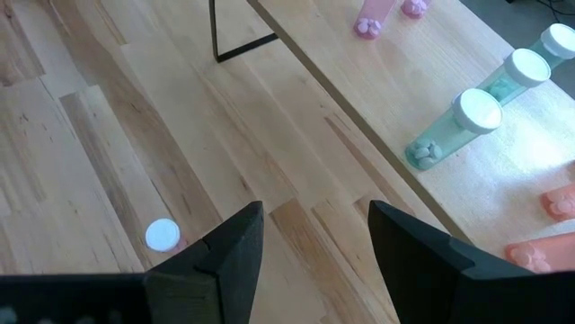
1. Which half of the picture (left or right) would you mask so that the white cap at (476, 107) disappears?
Right.
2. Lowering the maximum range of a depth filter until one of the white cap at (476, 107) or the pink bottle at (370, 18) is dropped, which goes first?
The pink bottle.
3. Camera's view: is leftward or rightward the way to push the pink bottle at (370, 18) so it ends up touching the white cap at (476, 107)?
Rightward.
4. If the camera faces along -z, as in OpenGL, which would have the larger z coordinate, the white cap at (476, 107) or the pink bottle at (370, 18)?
The white cap.
